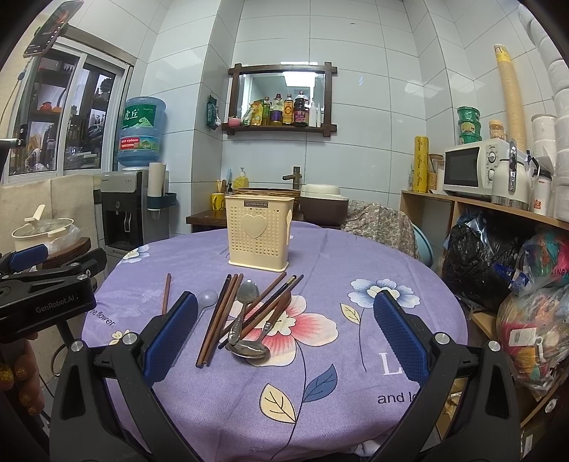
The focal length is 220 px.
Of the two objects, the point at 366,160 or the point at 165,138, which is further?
the point at 366,160

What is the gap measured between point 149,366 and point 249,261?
0.42m

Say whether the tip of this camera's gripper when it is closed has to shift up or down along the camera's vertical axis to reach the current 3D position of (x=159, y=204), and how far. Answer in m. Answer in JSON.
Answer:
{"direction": "up", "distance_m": 0.157}

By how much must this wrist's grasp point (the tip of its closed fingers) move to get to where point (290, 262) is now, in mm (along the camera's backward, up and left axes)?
(-389, -42, -12)

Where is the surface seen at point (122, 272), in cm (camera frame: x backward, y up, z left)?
(-37.6, -9.4, 35.4)

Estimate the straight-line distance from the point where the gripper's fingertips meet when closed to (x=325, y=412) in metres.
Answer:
0.14

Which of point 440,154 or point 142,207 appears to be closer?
point 142,207

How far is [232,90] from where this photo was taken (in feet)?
4.31

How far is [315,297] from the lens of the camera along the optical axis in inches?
14.23

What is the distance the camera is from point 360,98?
125.5 cm

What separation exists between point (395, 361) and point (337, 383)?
0.264ft

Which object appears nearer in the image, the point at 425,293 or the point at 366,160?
the point at 425,293

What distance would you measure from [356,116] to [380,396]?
1.52 meters

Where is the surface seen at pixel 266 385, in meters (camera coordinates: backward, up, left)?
(-0.178, -0.156, 0.018)

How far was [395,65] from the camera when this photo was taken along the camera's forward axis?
3.756 feet

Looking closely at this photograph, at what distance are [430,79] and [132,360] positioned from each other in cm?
182.0

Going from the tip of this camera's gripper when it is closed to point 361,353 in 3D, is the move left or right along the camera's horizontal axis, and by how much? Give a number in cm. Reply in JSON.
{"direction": "right", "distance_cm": 9.2}

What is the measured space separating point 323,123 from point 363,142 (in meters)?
0.30

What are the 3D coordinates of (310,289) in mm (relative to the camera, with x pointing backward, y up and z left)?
(-391, -111, -47)

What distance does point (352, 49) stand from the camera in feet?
3.81

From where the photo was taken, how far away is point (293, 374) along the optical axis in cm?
19.6

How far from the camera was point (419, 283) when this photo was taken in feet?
1.30

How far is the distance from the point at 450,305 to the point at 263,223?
0.41m

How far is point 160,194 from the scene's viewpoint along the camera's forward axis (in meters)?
0.93

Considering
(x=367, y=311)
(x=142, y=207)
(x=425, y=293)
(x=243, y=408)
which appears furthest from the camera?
(x=142, y=207)

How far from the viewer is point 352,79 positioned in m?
1.23

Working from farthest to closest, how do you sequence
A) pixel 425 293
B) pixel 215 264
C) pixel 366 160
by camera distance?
pixel 366 160
pixel 215 264
pixel 425 293
